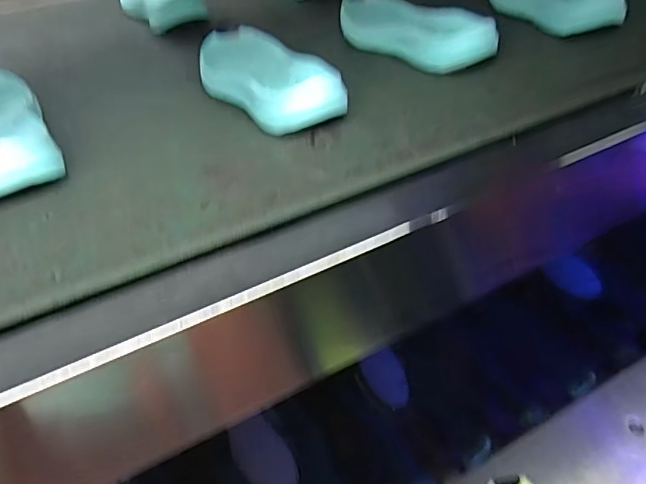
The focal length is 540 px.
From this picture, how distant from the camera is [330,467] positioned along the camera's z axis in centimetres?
72.2

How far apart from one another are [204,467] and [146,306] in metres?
0.474

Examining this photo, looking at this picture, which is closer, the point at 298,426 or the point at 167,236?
the point at 167,236

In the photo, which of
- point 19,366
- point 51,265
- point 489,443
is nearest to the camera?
point 19,366

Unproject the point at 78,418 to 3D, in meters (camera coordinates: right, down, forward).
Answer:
(-0.174, 0.125, 0.388)

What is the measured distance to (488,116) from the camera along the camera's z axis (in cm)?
43.4

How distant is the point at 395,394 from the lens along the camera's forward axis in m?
0.769

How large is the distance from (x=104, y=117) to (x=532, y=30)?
47.0 cm

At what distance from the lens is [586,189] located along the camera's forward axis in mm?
888

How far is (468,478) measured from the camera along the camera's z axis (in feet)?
2.212

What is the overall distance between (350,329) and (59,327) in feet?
1.709

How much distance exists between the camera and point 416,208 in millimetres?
329

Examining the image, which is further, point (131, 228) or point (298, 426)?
point (298, 426)

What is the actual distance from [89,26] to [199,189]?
18.40 inches

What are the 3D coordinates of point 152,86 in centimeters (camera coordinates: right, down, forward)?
(-17.1, -15.6, 53.3)

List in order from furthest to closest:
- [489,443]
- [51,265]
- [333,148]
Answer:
1. [489,443]
2. [333,148]
3. [51,265]

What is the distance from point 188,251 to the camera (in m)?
0.326

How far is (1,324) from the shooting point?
293 mm

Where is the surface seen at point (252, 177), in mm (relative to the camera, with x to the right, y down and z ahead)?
(-50, -46, 384)

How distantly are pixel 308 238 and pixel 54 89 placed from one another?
36.7 centimetres

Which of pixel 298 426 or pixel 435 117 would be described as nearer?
pixel 435 117

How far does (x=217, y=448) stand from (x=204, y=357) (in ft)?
0.496

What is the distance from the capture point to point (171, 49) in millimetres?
625
